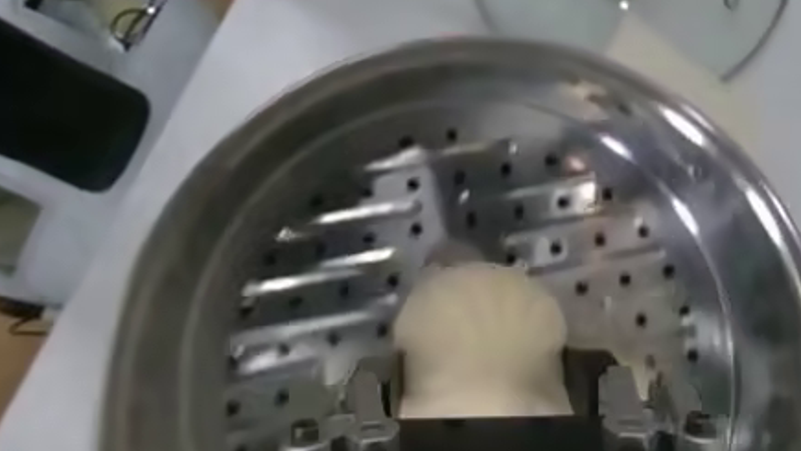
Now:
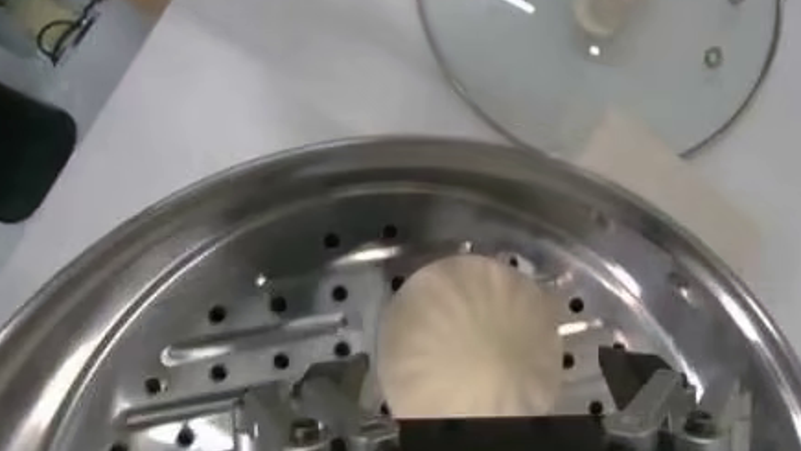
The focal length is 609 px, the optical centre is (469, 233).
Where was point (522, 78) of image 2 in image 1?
[556, 23]
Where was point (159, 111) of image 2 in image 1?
[244, 63]
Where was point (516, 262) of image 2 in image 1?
[556, 158]
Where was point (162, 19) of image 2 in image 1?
out of view
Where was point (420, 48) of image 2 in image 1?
[465, 1]
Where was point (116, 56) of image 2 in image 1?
[182, 38]
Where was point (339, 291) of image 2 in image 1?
[410, 184]
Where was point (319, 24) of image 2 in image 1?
out of view
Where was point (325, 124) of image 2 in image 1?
hidden
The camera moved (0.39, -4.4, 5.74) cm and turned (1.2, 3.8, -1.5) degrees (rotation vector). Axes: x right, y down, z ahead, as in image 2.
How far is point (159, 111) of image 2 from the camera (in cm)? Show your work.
Same point in image 1: (244, 63)
Lens distortion: small
Corrected for the turn = (244, 63) rotated by (-1.2, -3.8, 1.5) degrees = (203, 66)
Parallax in y = 66 - 111 = -45 px
Pixels from centre = 66 - 233 = -167 px
Depth = (focal length * move down - pixels from centre * move ahead) / parallax = (609 * (-4.4) - (-167) * 5.74) / (-45) = (-2679.6 - (-958.58)) / (-45) = -1721.02 / (-45) = 38.2 cm
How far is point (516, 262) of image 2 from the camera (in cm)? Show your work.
Same point in image 1: (556, 158)
Lens distortion: small
Corrected for the turn = (556, 158) rotated by (-1.2, -3.8, 1.5) degrees = (517, 173)
Parallax in y = 173 - 262 = -89 px
Pixels from centre = 173 - 233 = -60 px
Depth = (focal length * move down - pixels from centre * move ahead) / parallax = (609 * (-4.4) - (-60) * 5.74) / (-89) = (-2679.6 - (-344.4)) / (-89) = -2335.2 / (-89) = 26.2 cm
